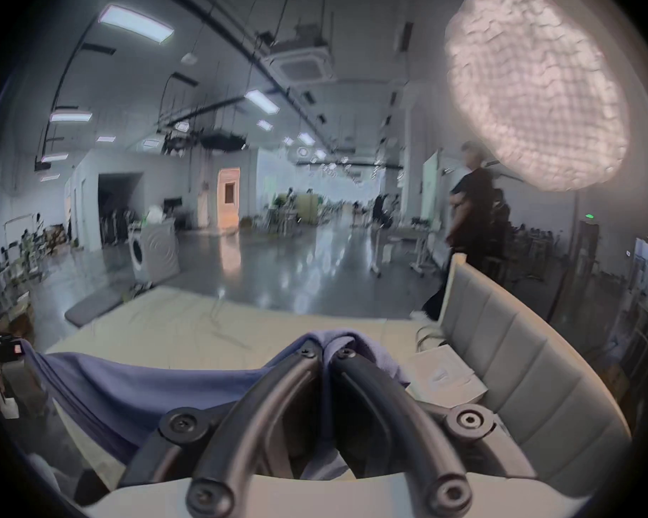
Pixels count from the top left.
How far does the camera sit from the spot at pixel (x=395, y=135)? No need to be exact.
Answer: approximately 599 centimeters
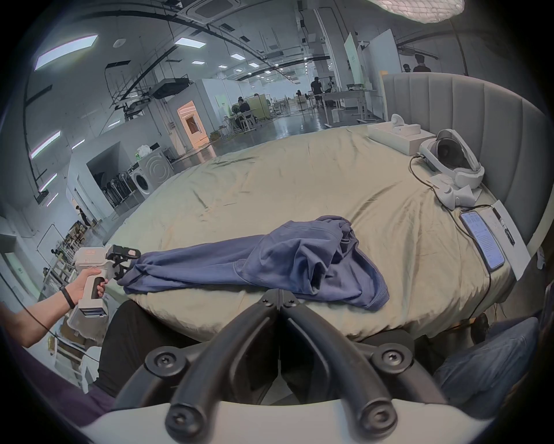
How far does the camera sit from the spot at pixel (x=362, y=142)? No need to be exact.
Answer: approximately 65 centimeters
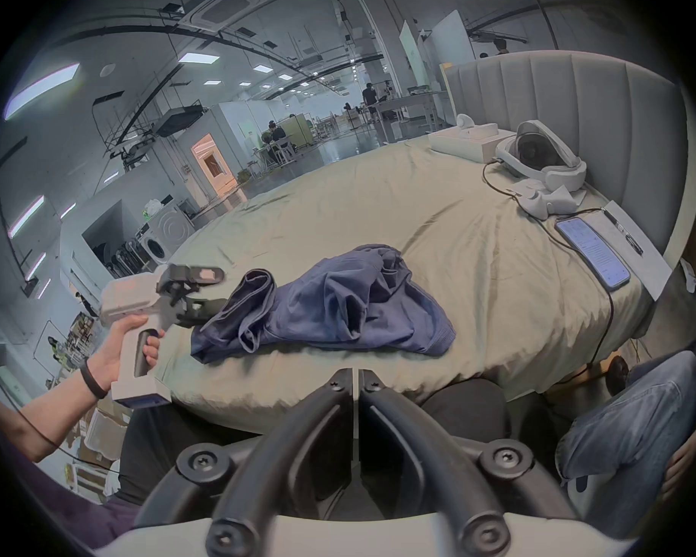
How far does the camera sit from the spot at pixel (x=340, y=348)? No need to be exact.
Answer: approximately 26 centimeters
